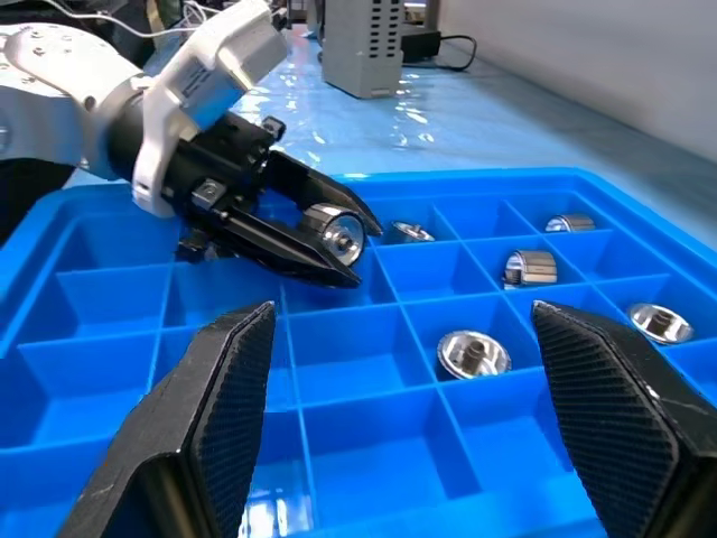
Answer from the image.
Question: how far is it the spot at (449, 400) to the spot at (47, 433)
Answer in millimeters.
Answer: approximately 163 millimeters

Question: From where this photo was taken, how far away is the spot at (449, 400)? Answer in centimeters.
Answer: approximately 17.6 centimeters

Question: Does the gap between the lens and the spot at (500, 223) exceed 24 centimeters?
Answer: yep

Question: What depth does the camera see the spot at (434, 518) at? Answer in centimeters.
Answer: approximately 11.8 centimeters

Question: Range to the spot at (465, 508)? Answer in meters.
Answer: approximately 0.120 meters

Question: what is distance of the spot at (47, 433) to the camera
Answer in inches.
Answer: approximately 7.0 inches

